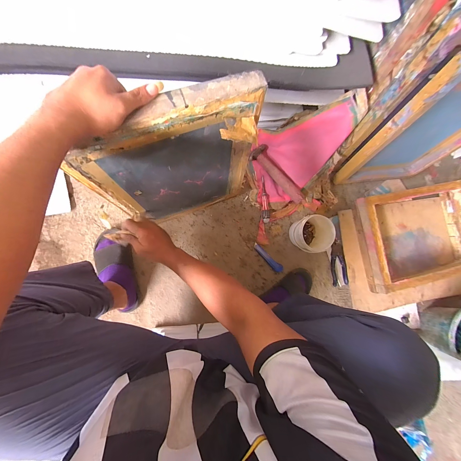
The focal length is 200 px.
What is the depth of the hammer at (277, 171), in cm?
77.3
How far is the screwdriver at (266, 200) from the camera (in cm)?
76.2
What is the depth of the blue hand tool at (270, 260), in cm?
78.7
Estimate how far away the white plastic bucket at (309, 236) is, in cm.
75.8
